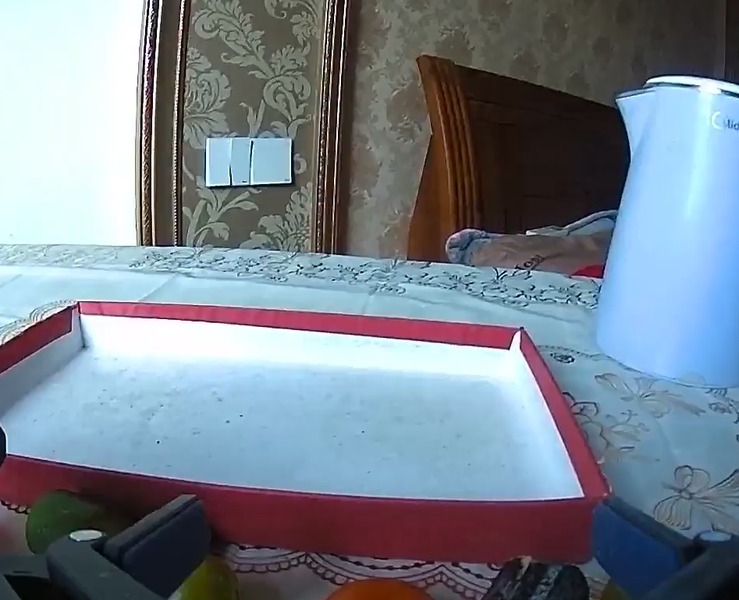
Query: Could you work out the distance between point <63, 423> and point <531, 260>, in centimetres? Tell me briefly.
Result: Approximately 97 cm.
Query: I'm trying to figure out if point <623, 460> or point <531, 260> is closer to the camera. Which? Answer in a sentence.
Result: Point <623, 460> is closest.
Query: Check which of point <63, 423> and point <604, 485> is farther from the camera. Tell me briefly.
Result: point <63, 423>
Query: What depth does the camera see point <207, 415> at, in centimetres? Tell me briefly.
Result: 31 cm.
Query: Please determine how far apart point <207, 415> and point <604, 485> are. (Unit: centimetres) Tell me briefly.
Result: 21 cm
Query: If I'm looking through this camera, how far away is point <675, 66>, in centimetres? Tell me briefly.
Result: Looks like 201 cm.
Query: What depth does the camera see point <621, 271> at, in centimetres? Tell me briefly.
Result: Depth: 43 cm.
